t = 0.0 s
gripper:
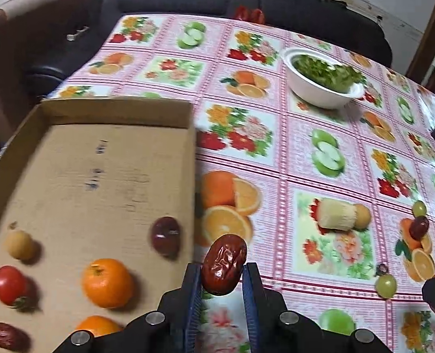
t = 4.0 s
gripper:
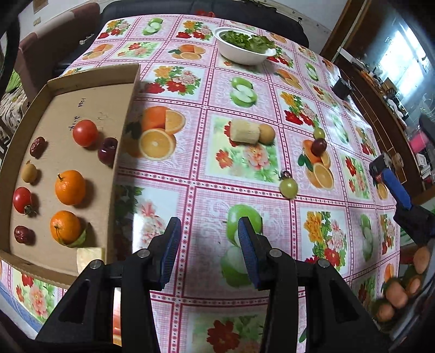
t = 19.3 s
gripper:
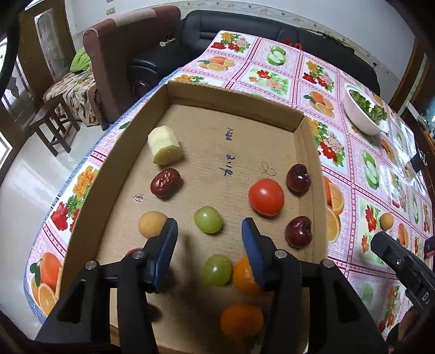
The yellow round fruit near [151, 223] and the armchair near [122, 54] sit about 1283 millimetres from each other.
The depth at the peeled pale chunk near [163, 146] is 155 millimetres.
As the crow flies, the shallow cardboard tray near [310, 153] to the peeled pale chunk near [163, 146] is 164 millimetres.
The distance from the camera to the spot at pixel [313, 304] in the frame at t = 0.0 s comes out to 177 millimetres.
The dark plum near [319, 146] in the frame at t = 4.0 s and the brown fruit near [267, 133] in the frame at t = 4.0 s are 97 millimetres apart.
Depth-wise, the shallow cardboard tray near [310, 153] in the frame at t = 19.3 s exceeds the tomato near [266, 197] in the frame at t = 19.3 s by 35 millimetres.
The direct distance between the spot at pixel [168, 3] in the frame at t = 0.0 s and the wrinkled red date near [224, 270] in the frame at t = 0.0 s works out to 1522 millimetres.
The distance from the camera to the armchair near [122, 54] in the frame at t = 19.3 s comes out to 828 millimetres.
